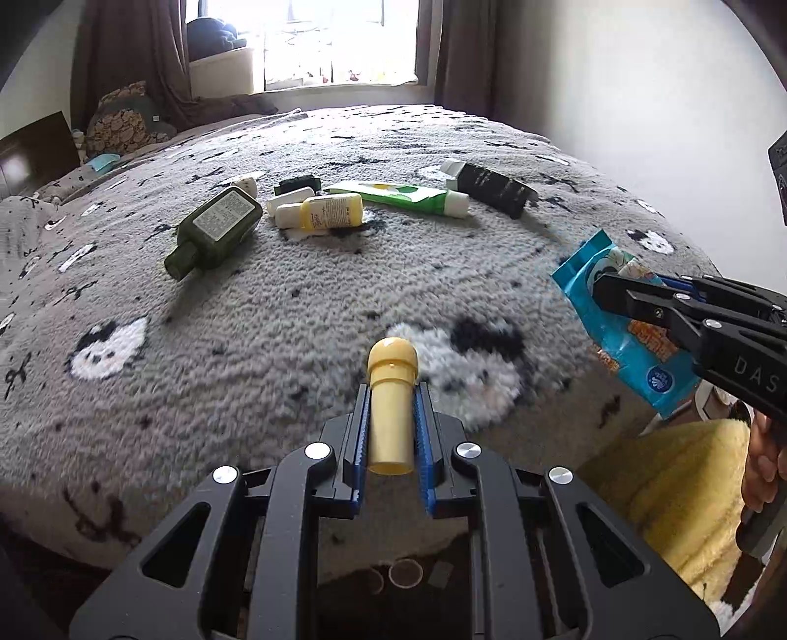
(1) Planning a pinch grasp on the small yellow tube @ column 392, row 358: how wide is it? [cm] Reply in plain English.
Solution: The width of the small yellow tube @ column 392, row 358 is 1.5 cm.
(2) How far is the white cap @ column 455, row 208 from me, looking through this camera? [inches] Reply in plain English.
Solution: The distance between the lens and the white cap @ column 455, row 208 is 11.3 in.
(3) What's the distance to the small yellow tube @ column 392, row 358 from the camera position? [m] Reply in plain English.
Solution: The distance from the camera to the small yellow tube @ column 392, row 358 is 0.117 m.
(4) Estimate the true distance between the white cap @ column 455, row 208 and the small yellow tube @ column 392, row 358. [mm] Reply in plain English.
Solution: As the crow flies, the white cap @ column 455, row 208 to the small yellow tube @ column 392, row 358 is 219 mm.
